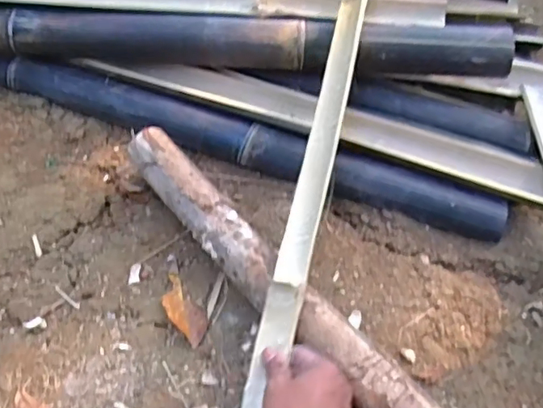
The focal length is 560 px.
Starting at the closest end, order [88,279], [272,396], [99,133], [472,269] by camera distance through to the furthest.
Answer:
[272,396]
[88,279]
[472,269]
[99,133]

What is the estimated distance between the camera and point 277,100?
834mm

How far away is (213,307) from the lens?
25.25 inches

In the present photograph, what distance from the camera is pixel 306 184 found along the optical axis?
2.111 feet

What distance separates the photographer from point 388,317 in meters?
0.659

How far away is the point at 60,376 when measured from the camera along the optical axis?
575 millimetres

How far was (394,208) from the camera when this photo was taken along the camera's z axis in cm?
75.1

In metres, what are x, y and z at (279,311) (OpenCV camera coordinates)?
(0.008, 0.108, 0.561)

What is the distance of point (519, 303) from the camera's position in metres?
0.699

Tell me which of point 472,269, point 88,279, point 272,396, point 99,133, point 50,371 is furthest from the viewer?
point 99,133

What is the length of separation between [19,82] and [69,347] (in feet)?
1.462

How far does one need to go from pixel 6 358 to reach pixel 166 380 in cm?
17.3

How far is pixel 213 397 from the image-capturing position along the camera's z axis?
0.578 metres

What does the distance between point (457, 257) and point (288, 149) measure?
265mm

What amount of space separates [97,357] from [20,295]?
123mm

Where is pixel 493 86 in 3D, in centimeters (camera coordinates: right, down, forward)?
(32.9, -17.5, 84.2)

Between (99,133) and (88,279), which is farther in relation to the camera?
(99,133)

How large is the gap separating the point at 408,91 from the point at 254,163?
27.1cm

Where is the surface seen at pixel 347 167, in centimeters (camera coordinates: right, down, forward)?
(10.2, -4.9, 76.1)

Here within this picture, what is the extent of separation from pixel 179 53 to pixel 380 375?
0.532m

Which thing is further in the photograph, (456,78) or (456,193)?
(456,78)

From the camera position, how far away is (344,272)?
69.4cm
